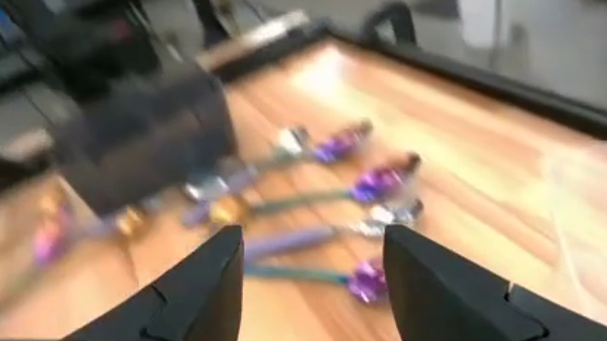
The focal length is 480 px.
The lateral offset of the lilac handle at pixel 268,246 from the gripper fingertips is 19 millimetres to the left.
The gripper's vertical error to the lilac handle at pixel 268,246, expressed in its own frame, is 155 millimetres down.
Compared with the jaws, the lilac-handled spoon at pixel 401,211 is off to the right.
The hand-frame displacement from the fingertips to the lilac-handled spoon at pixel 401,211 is 90 millimetres to the right, 118 millimetres down and 251 millimetres forward.
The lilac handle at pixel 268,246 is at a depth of 405 millimetres.
